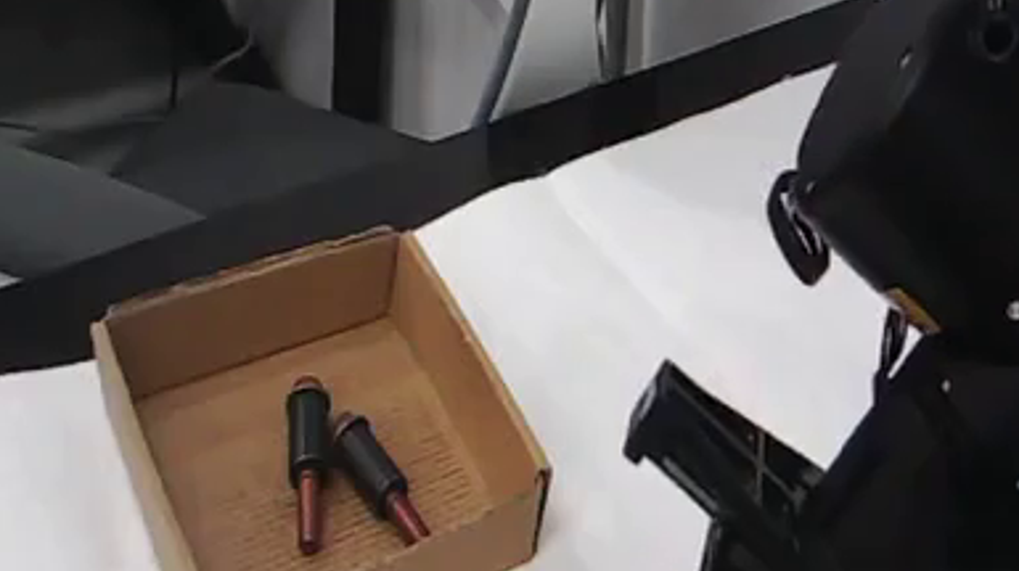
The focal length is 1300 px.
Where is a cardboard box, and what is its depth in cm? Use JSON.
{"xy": [197, 360], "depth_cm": 51.4}
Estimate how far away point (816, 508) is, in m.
0.304
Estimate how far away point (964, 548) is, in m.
0.281
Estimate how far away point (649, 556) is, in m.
0.480
